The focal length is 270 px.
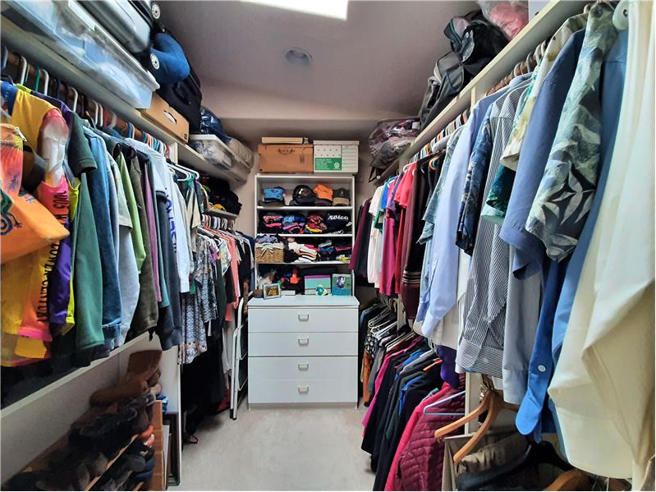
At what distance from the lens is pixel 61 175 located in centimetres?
58

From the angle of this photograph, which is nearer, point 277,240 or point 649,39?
point 649,39

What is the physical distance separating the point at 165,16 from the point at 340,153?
1.34 meters

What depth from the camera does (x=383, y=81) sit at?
70.6 inches

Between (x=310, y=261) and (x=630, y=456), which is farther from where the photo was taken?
(x=310, y=261)

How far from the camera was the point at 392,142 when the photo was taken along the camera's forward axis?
5.65ft

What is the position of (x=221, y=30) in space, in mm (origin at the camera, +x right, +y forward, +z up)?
(-616, 1538, 1242)

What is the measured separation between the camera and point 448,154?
0.85 meters

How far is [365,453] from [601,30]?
1947 millimetres

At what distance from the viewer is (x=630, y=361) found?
35 cm

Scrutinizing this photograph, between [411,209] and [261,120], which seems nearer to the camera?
[411,209]

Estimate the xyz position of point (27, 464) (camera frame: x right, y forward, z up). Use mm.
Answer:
(-1039, 921, -755)

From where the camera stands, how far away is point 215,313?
4.86 ft

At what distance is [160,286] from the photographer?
3.00ft

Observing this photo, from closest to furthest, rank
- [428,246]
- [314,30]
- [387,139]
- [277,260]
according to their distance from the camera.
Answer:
[428,246] → [314,30] → [387,139] → [277,260]

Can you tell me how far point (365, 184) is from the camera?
8.49 feet

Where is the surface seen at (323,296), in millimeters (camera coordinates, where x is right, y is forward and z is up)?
(-33, 2211, -422)

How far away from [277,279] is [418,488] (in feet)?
5.70

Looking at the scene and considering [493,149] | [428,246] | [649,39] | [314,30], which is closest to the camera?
[649,39]

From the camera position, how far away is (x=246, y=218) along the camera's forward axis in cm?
258

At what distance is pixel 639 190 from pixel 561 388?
278 millimetres

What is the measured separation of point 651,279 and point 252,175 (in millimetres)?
2592

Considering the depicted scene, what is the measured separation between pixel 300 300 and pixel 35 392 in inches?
59.0
